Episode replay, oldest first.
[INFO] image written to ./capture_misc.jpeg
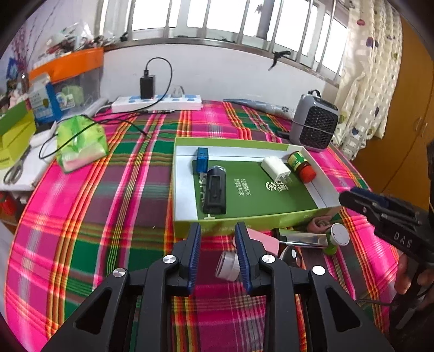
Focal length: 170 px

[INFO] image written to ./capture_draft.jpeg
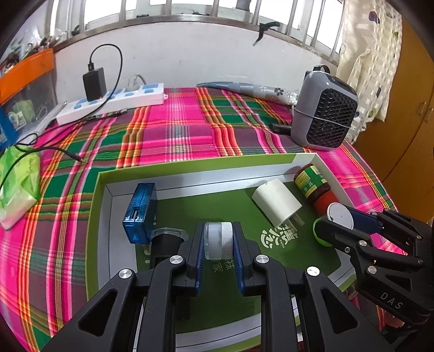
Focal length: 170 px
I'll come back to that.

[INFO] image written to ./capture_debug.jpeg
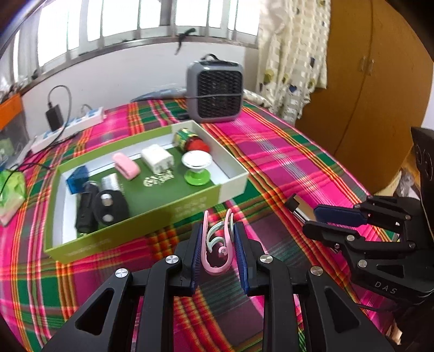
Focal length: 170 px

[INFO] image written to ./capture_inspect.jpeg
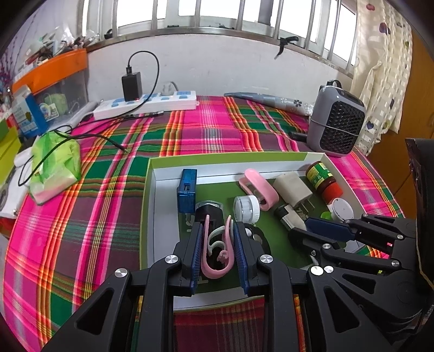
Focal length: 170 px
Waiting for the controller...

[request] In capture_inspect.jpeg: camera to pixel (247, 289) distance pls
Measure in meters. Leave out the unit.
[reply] 0.065
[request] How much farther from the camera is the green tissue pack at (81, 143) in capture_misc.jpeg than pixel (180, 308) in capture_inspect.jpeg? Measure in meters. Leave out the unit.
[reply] 0.094
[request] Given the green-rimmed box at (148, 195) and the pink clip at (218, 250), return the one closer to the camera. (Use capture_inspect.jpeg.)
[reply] pink clip
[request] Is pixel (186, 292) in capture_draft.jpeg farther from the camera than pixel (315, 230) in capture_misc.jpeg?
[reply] no
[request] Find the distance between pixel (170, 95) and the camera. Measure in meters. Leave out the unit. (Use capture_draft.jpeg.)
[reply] 0.322
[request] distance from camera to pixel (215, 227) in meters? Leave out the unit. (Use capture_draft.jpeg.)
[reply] 0.111
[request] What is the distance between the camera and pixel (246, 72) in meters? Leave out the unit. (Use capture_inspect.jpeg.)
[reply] 0.482
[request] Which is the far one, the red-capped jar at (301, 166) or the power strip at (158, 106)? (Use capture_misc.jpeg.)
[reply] power strip
